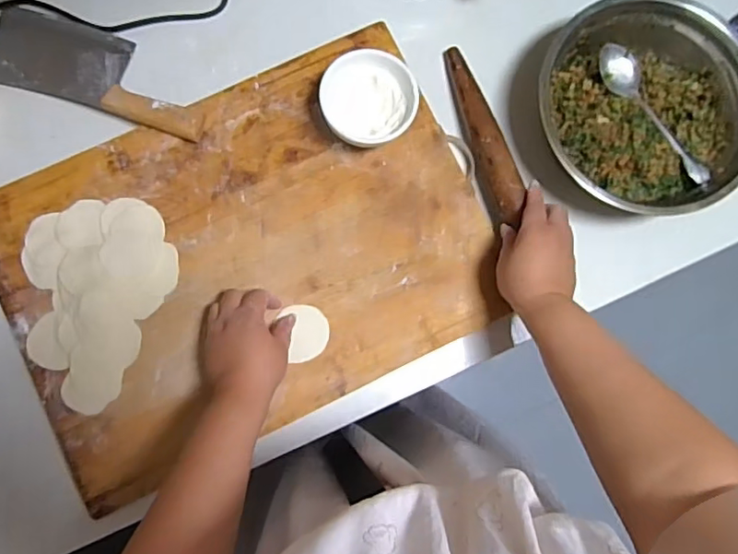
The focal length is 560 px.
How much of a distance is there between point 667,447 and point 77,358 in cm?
51.8

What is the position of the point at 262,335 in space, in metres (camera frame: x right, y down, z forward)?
(-0.098, 0.054, 0.510)

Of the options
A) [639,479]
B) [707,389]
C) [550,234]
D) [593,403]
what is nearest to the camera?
[639,479]

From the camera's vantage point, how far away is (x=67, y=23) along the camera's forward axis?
23.71 inches

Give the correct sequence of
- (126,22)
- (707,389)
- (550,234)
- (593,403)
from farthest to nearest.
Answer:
(707,389) → (126,22) → (550,234) → (593,403)

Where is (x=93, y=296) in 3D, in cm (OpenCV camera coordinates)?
(-27.8, 1.9, 54.9)

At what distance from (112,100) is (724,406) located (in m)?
2.08

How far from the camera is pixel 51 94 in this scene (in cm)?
59.1

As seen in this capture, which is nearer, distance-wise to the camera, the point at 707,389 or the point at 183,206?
the point at 183,206

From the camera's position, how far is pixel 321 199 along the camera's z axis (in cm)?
60.1

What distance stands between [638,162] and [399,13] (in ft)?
1.02

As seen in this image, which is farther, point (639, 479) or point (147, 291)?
point (147, 291)

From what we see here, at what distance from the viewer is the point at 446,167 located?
0.62 metres

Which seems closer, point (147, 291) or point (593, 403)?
point (593, 403)

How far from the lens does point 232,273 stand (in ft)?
1.92

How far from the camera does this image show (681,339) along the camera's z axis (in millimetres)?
1964

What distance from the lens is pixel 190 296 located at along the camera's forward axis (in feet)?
1.90

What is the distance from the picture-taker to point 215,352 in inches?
20.17

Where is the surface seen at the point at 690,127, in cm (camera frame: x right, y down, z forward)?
(33.9, -15.8, 62.6)

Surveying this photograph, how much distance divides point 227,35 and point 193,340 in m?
0.35

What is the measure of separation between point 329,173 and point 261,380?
238 mm

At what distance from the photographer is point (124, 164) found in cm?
58.2

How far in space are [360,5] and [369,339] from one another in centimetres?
38.5
